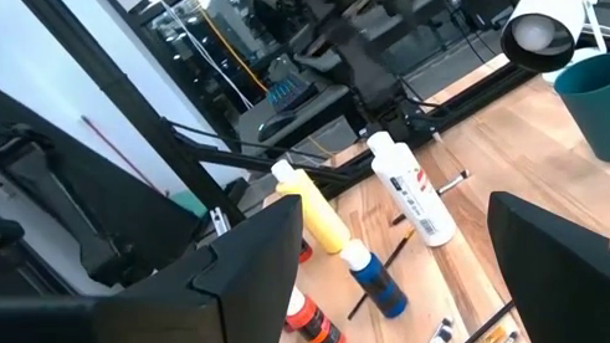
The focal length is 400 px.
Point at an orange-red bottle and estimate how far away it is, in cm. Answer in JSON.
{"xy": [305, 318], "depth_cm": 43.1}
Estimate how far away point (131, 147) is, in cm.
334.5
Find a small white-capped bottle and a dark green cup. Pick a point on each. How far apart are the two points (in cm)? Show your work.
Small white-capped bottle: at (399, 170), depth: about 46.5 cm
Dark green cup: at (600, 113), depth: about 42.9 cm
Difference across the image: about 22.3 cm
Depth difference = 46.5 - 42.9 = 3.6 cm
Total distance = sqrt(difference across the image^2 + depth difference^2) = sqrt(22.3^2 + 3.6^2) = 22.6 cm
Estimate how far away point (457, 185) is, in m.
0.597
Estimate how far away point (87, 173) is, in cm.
270.4
